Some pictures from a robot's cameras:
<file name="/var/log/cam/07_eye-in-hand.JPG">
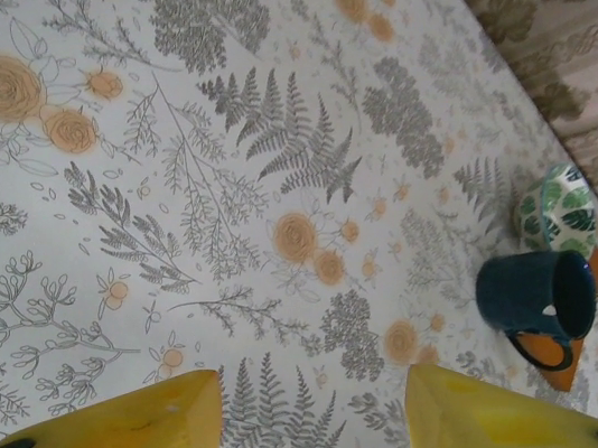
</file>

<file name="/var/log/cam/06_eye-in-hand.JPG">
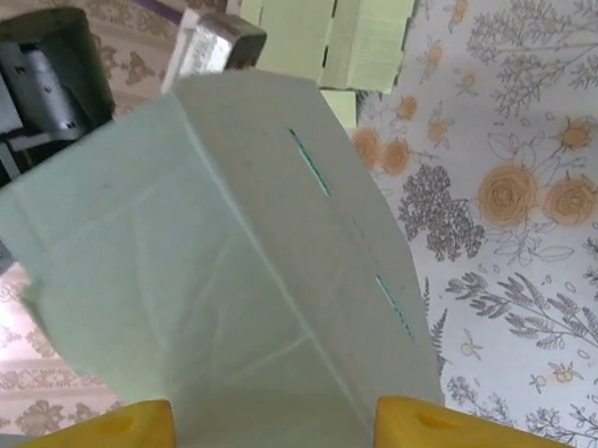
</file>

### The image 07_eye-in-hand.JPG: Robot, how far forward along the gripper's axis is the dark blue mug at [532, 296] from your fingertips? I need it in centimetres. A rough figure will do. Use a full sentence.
The forward distance from the fingertips along the gripper's axis to the dark blue mug at [532, 296] is 28 cm.

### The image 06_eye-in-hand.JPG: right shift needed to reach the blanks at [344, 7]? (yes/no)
Yes

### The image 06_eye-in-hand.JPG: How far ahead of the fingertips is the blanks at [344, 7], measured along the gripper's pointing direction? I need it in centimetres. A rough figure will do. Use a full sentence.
Counting only the direction the gripper points, the blanks at [344, 7] are ahead of the jaw tips by 42 cm.

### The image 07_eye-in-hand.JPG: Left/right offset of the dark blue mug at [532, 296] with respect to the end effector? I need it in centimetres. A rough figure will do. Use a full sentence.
To be in line with the dark blue mug at [532, 296], the fingertips should slide 21 cm right.

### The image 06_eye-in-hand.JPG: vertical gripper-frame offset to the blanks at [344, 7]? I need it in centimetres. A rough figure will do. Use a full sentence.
For the arm to point straight at the blanks at [344, 7], its up/down shift in the gripper's own frame is 5 cm up.

